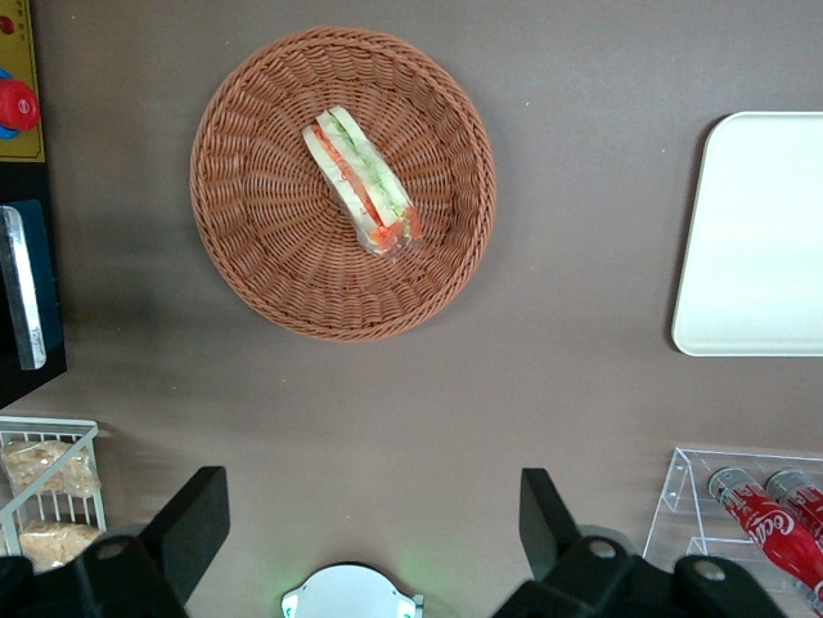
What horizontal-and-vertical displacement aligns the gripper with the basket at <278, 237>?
Move the gripper 132mm left and 73mm up.
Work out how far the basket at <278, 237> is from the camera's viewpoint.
About 533mm.
